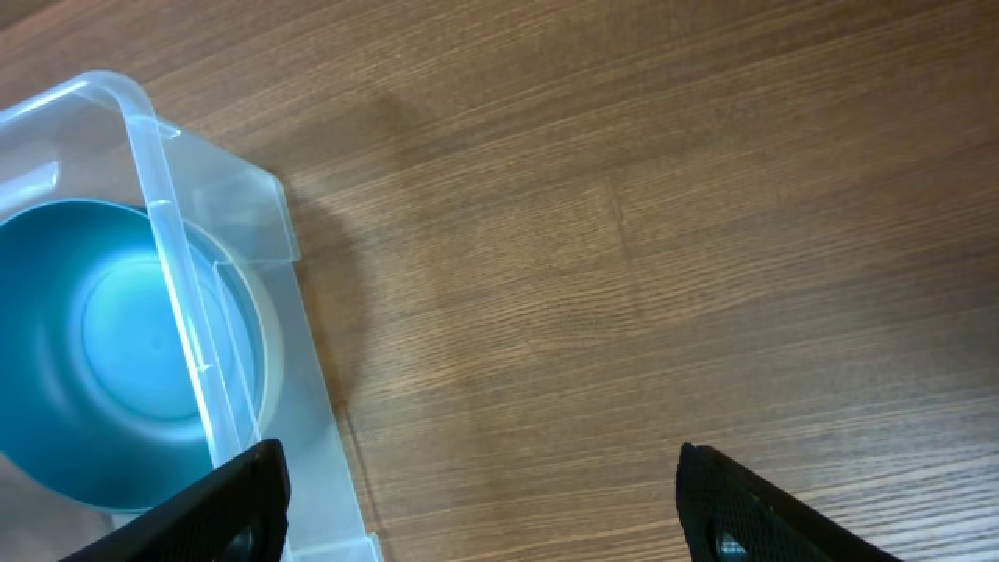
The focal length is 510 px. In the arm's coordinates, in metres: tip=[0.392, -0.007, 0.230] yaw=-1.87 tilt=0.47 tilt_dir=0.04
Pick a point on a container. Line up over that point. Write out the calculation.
Container: at (102, 163)
Spot straight below the gripper: (556, 337)
Error right in the picture ~ -0.261 m
Error up in the picture ~ 0.103 m
Picture right, in the arm's axes = (cos(yaw), sin(yaw)) = (cos(-1.87), sin(-1.87)) = (-0.295, -0.956)
Picture up, in the arm's axes = (-sin(yaw), cos(yaw)) = (0.956, -0.295)
Move = error right * picture right + error up * picture up = -0.261 * (-0.295, -0.956) + 0.103 * (0.956, -0.295) = (0.175, 0.219) m
Target = tip + move = (0.392, -0.007) + (0.175, 0.219) = (0.567, 0.212) m
Length of the move = sqrt(0.175**2 + 0.219**2) = 0.280 m
Lined up before moving (within 0.02 m)? 0.280 >= 0.02, so no
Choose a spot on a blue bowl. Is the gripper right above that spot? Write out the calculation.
Blue bowl: at (102, 431)
Spot straight below the gripper: (556, 337)
Error right in the picture ~ -0.318 m
Error up in the picture ~ -0.074 m
Picture right, in the arm's axes = (cos(yaw), sin(yaw)) = (cos(-1.87), sin(-1.87)) = (-0.295, -0.956)
Picture up, in the arm's axes = (-sin(yaw), cos(yaw)) = (0.956, -0.295)
Move = error right * picture right + error up * picture up = -0.318 * (-0.295, -0.956) + (-0.074) * (0.956, -0.295) = (0.023, 0.326) m
Target = tip + move = (0.392, -0.007) + (0.023, 0.326) = (0.415, 0.319) m
Length of the move = sqrt(0.023**2 + 0.326**2) = 0.327 m
Lined up (within 0.02 m)? 0.327 >= 0.02, so no
